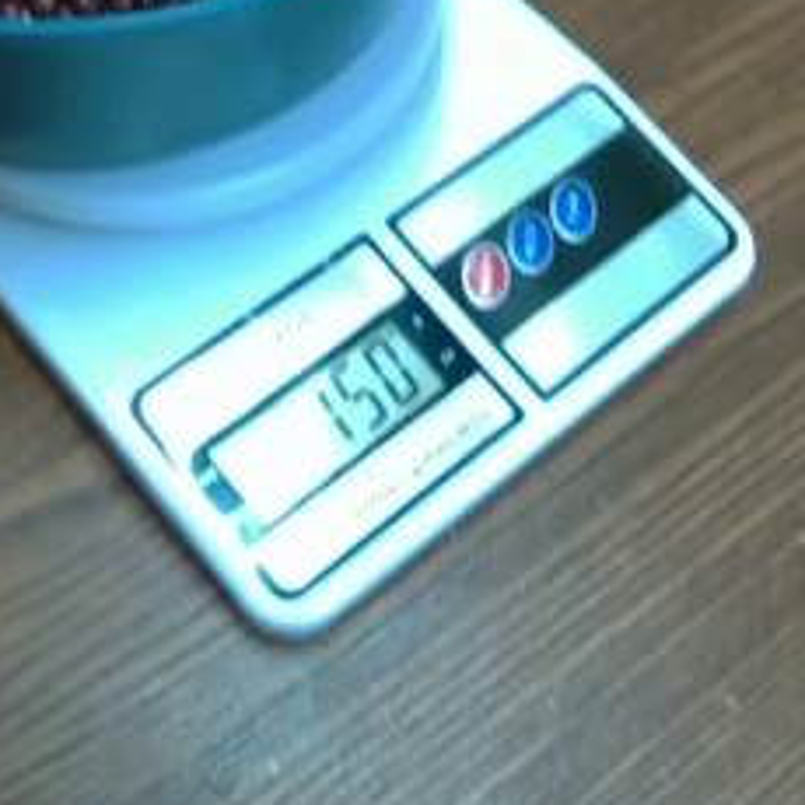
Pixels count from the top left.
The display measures 0.8 inches across.
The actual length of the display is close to 2.0 inches.
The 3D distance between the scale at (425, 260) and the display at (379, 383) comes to 1.3 inches.
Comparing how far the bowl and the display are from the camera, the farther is the display.
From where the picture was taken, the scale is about 10.2 inches away.
